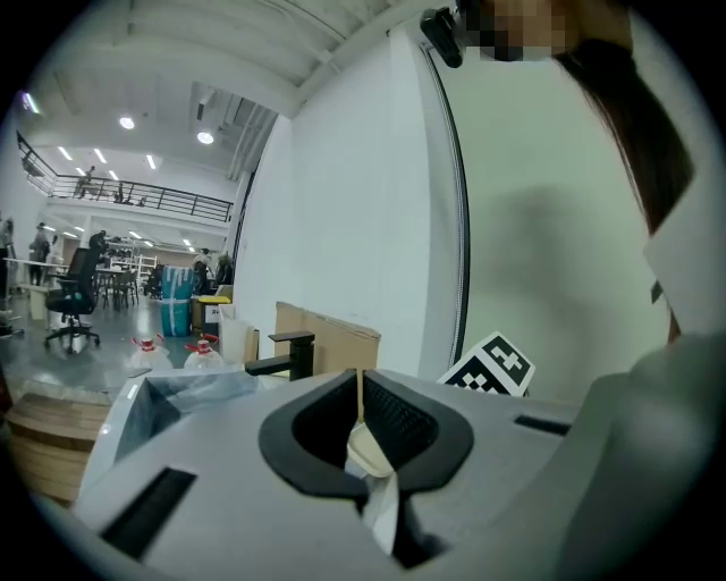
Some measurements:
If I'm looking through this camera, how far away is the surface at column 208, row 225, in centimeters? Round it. 470 cm
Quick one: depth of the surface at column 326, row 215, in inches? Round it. 23 in
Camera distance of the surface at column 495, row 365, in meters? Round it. 0.13 m
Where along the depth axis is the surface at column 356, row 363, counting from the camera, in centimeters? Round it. 36 cm
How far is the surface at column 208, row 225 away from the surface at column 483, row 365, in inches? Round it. 299 in
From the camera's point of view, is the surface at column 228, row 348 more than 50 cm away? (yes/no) yes
